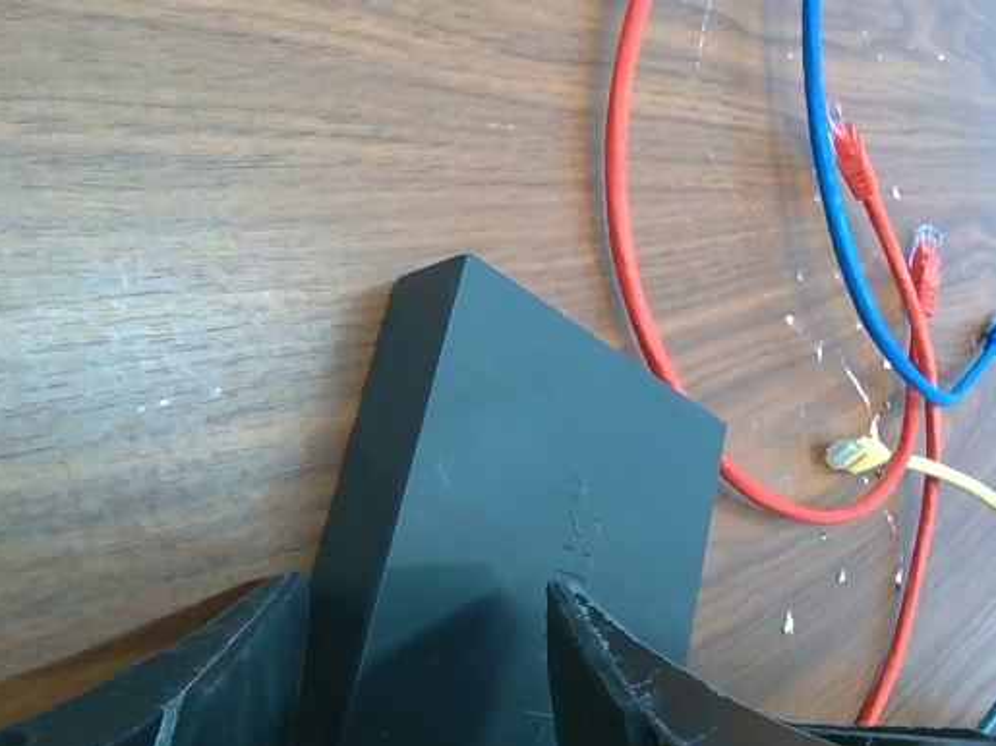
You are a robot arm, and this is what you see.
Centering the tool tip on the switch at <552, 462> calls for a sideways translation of 2.7cm to the right.
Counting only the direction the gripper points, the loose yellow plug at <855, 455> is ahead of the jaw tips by 11.6cm.
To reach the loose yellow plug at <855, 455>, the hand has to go right.
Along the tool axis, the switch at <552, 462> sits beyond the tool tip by 2.9cm.
